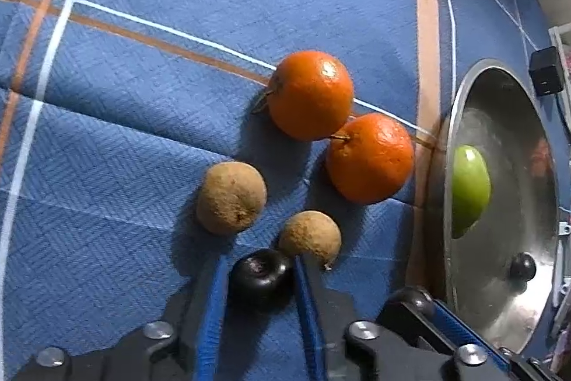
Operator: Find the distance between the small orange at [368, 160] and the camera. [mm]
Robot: 137mm, roughly.
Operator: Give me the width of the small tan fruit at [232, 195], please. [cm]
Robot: Approximately 2.3cm.
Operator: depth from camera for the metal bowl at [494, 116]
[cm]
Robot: The depth is 24.9cm.
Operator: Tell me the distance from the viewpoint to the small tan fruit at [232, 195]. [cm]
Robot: Close to 11.9cm.
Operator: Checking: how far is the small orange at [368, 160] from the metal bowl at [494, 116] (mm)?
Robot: I get 196mm.
